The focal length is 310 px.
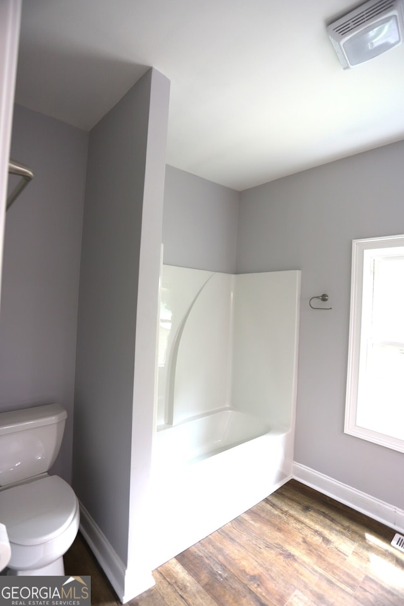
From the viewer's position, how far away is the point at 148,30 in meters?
1.34

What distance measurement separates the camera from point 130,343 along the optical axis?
5.06 feet

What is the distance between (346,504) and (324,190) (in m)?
2.38

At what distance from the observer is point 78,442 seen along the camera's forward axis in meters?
2.04

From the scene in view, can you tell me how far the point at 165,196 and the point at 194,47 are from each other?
125 cm

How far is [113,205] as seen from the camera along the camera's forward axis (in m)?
1.77

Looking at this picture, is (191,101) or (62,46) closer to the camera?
(62,46)

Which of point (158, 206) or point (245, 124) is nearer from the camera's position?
point (158, 206)

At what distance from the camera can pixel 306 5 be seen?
3.92 ft

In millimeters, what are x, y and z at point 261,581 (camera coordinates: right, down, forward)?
(308, 1441, 1615)

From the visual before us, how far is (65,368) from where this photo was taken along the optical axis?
209 centimetres

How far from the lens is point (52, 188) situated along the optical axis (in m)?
2.02

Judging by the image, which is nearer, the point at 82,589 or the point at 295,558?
the point at 82,589

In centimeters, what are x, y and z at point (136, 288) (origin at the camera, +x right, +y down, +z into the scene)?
(-32, -7, 152)

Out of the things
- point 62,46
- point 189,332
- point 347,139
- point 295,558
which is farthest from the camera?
point 189,332

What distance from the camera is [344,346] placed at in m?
2.36

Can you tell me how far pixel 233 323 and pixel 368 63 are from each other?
2.18 metres

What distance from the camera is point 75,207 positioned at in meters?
2.12

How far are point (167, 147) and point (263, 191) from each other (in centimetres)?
106

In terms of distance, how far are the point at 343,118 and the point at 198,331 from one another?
188 cm

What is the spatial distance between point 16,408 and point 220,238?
216 cm

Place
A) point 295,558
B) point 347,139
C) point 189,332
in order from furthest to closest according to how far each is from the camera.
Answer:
point 189,332 → point 347,139 → point 295,558

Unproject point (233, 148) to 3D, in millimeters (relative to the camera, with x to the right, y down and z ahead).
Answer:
(233, -1157, 2332)
